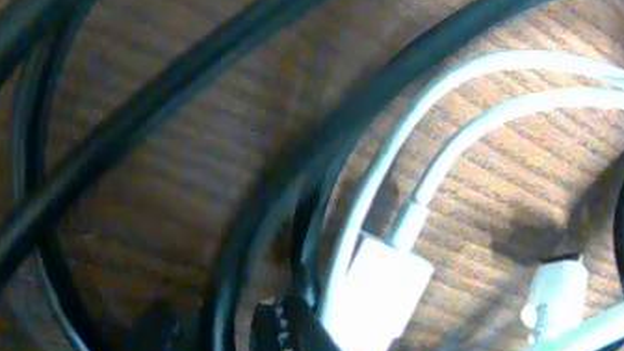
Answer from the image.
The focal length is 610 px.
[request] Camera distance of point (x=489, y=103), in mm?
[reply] Maybe 119 mm.
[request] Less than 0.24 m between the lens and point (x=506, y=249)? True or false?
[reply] true
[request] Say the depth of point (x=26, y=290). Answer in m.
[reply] About 0.083 m.
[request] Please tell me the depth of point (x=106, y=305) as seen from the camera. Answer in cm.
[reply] Roughly 9.2 cm from the viewpoint.
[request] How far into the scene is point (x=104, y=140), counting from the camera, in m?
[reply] Its depth is about 0.081 m.
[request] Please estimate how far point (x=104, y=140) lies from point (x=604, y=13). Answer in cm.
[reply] Around 10.2 cm.
